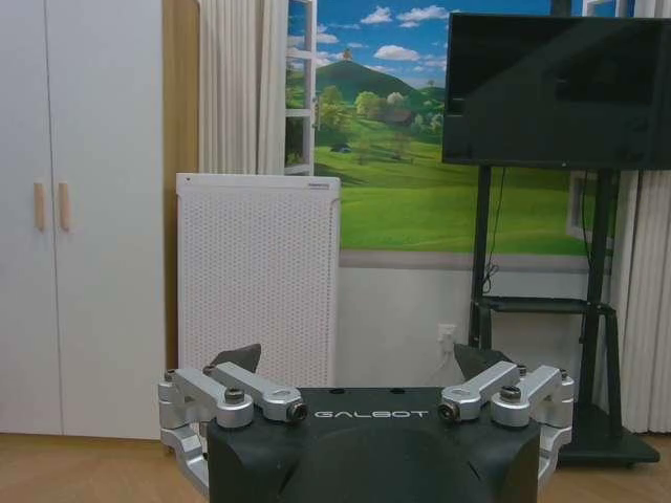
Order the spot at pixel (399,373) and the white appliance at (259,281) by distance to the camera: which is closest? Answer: the white appliance at (259,281)
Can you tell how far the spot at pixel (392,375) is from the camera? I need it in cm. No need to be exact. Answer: 201 centimeters
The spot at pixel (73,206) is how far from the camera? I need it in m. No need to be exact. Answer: 1.46 meters
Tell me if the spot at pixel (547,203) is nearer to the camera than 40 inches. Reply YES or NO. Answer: NO
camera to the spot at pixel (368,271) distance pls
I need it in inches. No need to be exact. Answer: 77 inches
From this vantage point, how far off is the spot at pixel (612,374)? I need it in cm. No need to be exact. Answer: 167 centimeters
